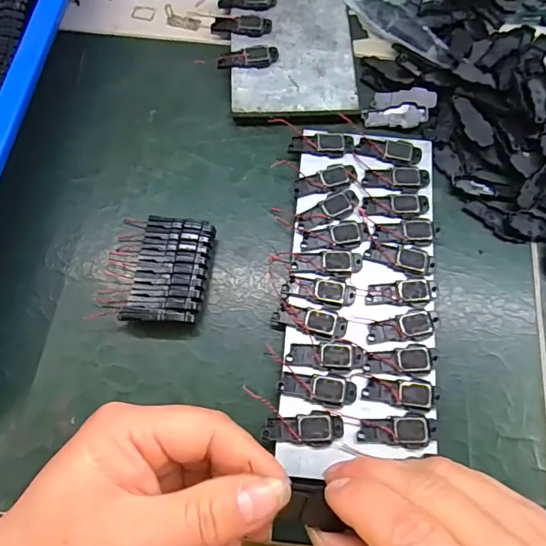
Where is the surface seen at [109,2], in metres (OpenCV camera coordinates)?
(-0.115, -0.190, 0.337)

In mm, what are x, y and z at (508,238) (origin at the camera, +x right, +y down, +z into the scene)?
(138, -20, 281)

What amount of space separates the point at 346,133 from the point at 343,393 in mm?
155

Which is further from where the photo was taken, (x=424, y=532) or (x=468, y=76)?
(x=468, y=76)

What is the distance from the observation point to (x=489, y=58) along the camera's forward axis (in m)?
0.31

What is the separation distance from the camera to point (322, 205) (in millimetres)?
277

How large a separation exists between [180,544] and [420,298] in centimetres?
16.6

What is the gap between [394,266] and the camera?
266 millimetres

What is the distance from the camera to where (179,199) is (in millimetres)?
289

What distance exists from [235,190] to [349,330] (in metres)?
0.11

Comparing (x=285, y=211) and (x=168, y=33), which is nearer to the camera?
(x=285, y=211)

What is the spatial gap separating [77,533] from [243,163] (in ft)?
0.70

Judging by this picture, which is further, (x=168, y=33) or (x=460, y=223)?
(x=168, y=33)

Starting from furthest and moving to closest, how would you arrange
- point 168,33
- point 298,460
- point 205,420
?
point 168,33
point 298,460
point 205,420

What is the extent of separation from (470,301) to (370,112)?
0.13 m

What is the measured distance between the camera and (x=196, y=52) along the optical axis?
324mm

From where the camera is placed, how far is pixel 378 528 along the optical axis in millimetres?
154

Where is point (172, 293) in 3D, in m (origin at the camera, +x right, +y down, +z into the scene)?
(-0.053, 0.011, 0.251)

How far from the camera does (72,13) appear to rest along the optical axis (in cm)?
33.3

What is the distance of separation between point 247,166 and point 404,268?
0.371 ft

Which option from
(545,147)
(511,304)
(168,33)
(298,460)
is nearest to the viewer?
(298,460)

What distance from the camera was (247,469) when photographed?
7.13 inches

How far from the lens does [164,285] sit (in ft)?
0.83
